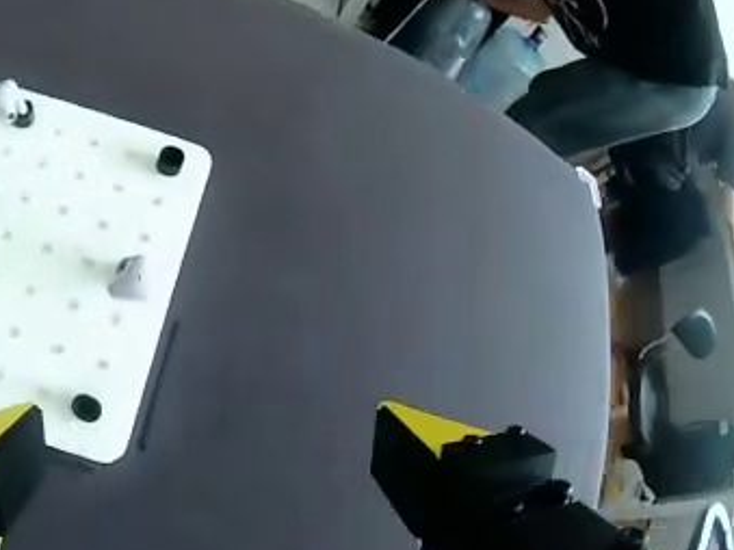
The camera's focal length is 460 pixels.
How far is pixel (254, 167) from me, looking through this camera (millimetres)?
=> Around 238 millimetres.
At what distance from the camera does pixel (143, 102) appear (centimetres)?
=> It's about 21.4 centimetres away.
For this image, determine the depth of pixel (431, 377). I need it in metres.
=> Somewhere near 0.258 metres.
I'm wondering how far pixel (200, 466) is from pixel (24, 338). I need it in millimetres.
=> I'd say 93 millimetres.
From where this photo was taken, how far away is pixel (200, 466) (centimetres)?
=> Roughly 17.6 centimetres from the viewpoint.
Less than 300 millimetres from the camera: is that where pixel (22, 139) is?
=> yes
